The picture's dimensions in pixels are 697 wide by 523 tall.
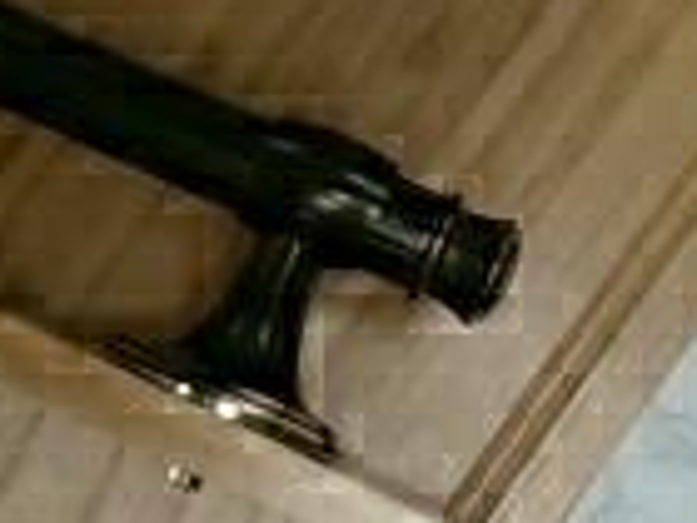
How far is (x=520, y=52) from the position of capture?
0.40 m

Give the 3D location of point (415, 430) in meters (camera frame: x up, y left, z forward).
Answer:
(-0.041, -0.016, 0.390)

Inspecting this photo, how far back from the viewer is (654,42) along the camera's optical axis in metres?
0.40

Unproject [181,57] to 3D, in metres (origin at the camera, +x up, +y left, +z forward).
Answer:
(0.053, 0.043, 0.398)

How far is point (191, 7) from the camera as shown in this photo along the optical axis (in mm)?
399

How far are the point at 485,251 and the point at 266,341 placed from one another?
0.159ft

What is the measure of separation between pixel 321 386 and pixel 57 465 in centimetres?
6.8

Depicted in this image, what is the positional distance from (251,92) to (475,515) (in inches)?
4.69

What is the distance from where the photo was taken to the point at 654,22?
401mm

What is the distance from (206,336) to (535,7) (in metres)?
0.14

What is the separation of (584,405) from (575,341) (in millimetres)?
16

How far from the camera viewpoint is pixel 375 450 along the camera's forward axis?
38.9cm

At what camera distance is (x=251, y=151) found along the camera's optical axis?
32.4cm

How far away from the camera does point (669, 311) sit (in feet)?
1.29

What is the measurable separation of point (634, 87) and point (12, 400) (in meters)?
0.17

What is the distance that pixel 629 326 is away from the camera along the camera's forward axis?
39.2cm

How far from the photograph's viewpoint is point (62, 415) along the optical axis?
1.224 ft

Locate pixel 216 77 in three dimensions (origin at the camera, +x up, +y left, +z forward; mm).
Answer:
(48, 34, 397)
